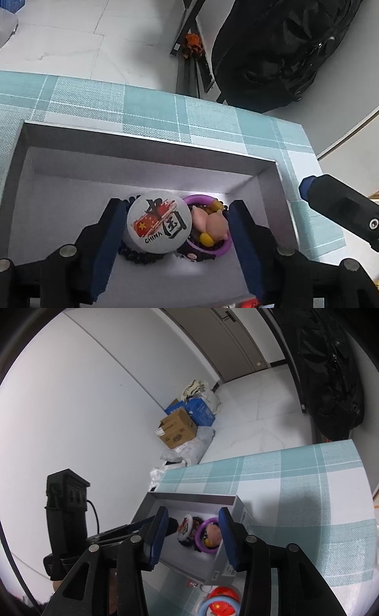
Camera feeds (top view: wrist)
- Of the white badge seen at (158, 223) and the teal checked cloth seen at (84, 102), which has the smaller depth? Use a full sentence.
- Depth-wise, of the white badge seen at (158, 223) and the teal checked cloth seen at (84, 102), the nearer is the white badge.
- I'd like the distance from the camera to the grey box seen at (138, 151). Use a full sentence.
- From the viewpoint of this photo, the grey box seen at (138, 151) is 0.144 meters away.
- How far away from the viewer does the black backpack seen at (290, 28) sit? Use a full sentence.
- Along the camera's viewing axis, the black backpack seen at (290, 28) is 0.360 meters out.
